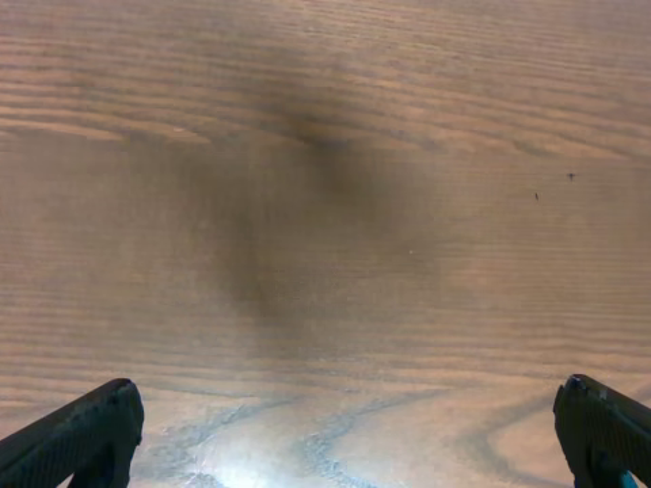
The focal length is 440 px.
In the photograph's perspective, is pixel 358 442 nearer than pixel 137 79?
Yes

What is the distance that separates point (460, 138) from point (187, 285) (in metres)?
0.236

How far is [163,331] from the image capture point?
0.975ft

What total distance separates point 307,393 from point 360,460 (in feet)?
0.181

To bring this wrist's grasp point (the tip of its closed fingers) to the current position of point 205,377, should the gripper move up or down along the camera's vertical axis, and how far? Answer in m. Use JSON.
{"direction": "down", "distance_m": 0.054}

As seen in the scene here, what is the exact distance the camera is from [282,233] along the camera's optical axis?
32.0 cm

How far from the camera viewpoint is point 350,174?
33.5cm

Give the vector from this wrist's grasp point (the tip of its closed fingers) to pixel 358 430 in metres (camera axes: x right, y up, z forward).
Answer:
(0.018, -0.090, 0.197)

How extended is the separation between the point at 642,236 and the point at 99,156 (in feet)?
1.390

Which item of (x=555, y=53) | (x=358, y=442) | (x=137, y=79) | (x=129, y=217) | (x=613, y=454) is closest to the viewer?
(x=613, y=454)

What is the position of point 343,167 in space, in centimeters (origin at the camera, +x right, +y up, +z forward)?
(1.4, 5.8, 33.6)

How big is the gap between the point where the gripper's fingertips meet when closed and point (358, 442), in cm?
21.9

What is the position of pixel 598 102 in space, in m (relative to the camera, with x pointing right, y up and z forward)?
(0.239, 0.124, 0.370)

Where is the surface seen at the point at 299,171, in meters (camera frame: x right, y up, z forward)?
(-0.019, 0.054, 0.332)

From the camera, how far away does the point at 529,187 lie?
0.345 meters

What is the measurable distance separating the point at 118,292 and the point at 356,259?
6.40 inches

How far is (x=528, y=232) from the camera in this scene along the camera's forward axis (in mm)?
336

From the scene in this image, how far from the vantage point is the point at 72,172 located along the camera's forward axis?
1.042 ft

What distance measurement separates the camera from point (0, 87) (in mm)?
328

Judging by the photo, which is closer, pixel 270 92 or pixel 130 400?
pixel 130 400

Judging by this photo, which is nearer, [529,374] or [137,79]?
[529,374]

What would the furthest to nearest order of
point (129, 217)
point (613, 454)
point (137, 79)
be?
1. point (137, 79)
2. point (129, 217)
3. point (613, 454)

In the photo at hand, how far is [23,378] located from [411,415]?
0.250 meters

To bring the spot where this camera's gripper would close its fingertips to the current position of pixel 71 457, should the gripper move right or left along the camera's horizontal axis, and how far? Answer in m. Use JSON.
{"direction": "left", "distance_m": 0.046}

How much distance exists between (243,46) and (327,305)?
0.706ft

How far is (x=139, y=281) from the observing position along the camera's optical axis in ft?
0.996

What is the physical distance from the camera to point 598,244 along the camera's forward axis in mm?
338
